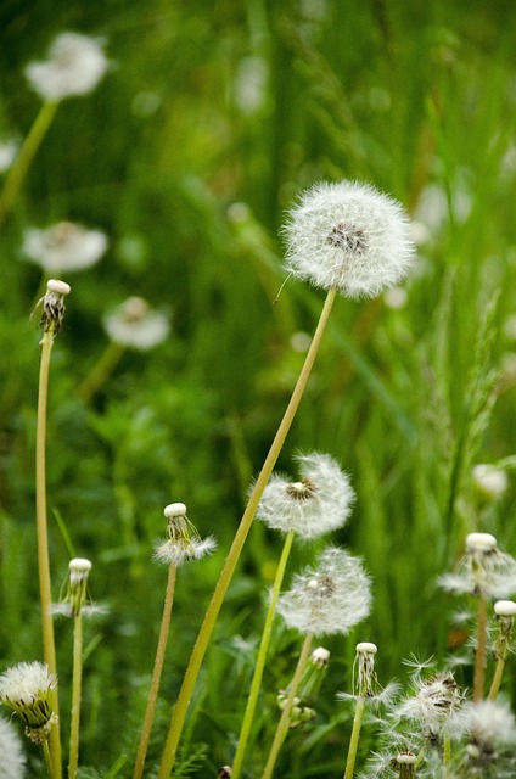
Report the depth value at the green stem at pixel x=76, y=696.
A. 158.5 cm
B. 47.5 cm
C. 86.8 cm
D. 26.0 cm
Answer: B. 47.5 cm
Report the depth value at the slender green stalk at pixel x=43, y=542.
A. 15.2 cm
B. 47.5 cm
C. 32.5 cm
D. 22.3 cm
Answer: B. 47.5 cm
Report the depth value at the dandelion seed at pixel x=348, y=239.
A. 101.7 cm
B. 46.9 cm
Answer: B. 46.9 cm
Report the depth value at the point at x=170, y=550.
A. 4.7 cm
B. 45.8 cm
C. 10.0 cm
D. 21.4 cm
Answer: B. 45.8 cm
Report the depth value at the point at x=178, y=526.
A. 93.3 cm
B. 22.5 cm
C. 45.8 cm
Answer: C. 45.8 cm
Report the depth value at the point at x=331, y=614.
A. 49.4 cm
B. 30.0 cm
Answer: A. 49.4 cm
